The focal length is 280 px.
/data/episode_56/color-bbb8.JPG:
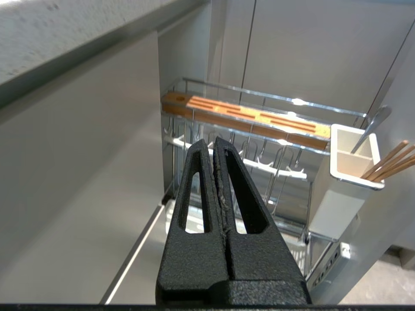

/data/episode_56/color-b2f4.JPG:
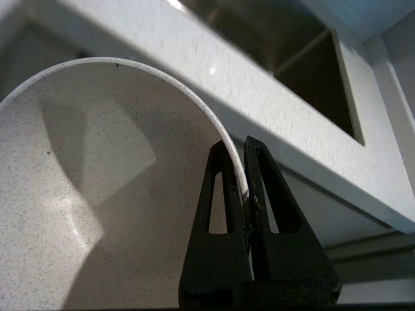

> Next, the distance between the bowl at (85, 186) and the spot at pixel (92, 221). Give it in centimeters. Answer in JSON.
{"answer_cm": 2.3}
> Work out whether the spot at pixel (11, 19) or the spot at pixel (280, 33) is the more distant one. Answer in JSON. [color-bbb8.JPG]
{"answer": "spot at pixel (280, 33)"}
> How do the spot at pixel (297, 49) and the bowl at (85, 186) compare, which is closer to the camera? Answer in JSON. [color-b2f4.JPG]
{"answer": "bowl at (85, 186)"}
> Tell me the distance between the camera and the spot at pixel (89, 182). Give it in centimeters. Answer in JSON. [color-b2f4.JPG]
{"answer_cm": 18.3}
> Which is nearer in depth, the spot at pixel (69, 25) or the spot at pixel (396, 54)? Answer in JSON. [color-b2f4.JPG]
{"answer": "spot at pixel (69, 25)"}
